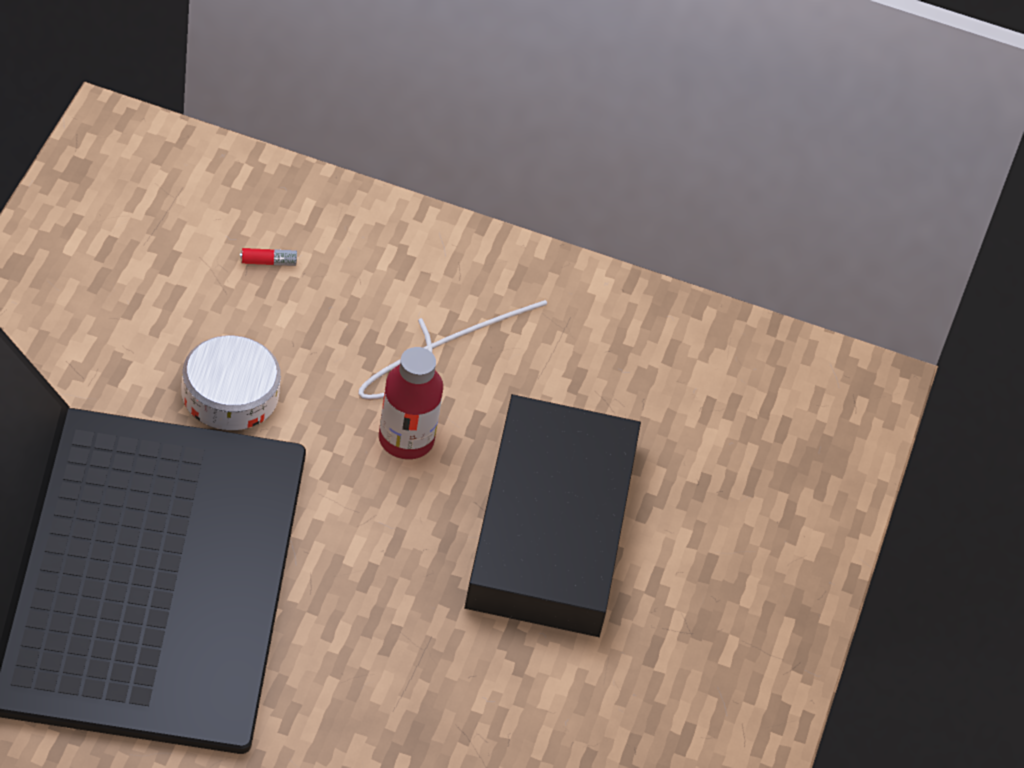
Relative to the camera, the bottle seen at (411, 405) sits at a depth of 2.4 m.
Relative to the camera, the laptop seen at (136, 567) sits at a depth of 2.4 m.
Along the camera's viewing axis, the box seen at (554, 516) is 2.4 m out.
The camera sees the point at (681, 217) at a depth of 3.0 m.
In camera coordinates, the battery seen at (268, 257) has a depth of 2.6 m.
